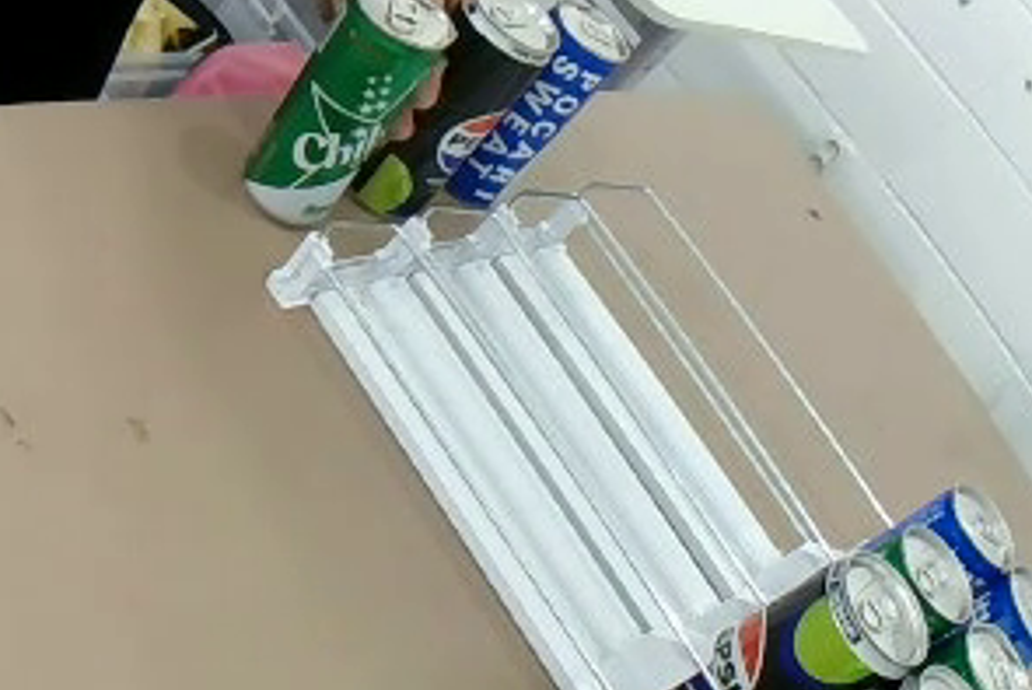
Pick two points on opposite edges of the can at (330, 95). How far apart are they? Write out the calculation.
Real size ≈ 4.7 cm
Opposite edges: (301, 77), (383, 130)
Size in the image = √((383 − 301)² + (130 − 77)²) = 98 px
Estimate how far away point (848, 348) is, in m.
0.955
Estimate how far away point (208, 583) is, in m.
0.495
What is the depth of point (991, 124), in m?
1.833
